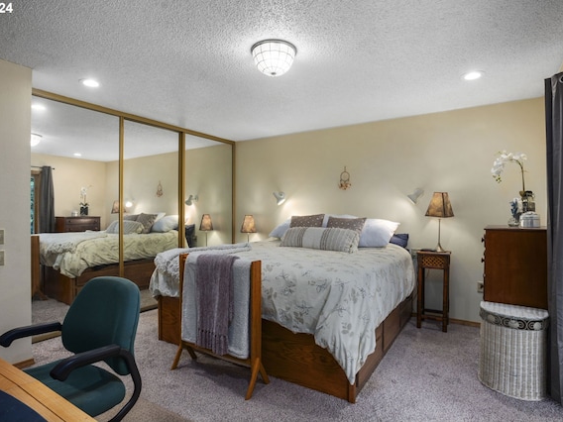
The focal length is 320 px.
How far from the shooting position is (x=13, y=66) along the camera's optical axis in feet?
8.52

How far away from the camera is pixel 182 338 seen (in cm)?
255

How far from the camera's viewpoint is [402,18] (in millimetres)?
1956

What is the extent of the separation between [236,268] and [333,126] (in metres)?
2.87

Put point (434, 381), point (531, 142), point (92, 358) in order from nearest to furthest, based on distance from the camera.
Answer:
1. point (92, 358)
2. point (434, 381)
3. point (531, 142)

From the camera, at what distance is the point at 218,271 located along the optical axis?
231 cm

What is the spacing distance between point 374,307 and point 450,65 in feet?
6.57

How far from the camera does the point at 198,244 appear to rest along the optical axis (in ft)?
16.0

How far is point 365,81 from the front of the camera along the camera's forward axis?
291cm

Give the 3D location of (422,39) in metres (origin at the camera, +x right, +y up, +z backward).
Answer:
(0.96, 1.17, -2.19)

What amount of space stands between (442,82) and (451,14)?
1107 millimetres

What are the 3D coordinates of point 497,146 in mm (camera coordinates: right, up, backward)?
(2311, 696, -3445)

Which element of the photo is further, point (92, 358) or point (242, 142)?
point (242, 142)

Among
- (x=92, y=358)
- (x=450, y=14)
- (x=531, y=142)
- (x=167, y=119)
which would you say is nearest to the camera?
(x=92, y=358)

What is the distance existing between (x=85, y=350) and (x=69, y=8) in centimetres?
189

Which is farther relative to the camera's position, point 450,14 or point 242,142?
point 242,142

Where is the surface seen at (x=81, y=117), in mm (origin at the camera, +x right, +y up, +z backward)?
(-2166, 1017, -3532)

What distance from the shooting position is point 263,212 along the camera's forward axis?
5210 mm

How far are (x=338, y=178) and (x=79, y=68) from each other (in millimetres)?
3106

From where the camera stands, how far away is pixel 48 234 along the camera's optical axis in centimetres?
323

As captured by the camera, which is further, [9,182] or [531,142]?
[531,142]

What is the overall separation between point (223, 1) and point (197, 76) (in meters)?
1.11

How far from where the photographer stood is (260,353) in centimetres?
227
